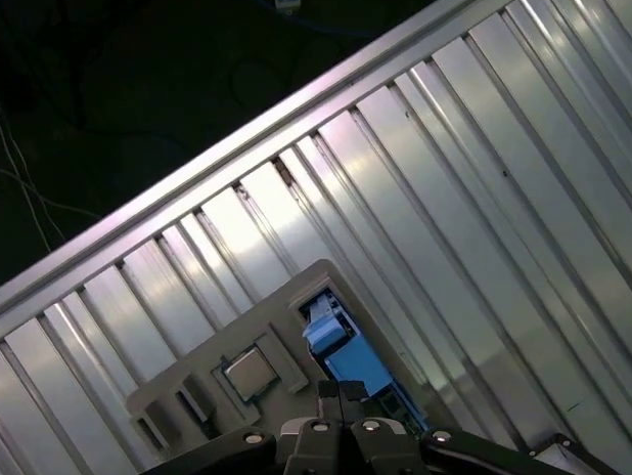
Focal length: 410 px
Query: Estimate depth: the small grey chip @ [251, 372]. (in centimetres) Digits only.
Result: 32.4
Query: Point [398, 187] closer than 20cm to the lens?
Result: no
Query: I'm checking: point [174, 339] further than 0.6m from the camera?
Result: no
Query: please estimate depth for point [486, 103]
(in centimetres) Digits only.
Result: 35.9
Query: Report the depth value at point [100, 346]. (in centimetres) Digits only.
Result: 34.0
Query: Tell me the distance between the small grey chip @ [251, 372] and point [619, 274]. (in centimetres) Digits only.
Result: 32.8
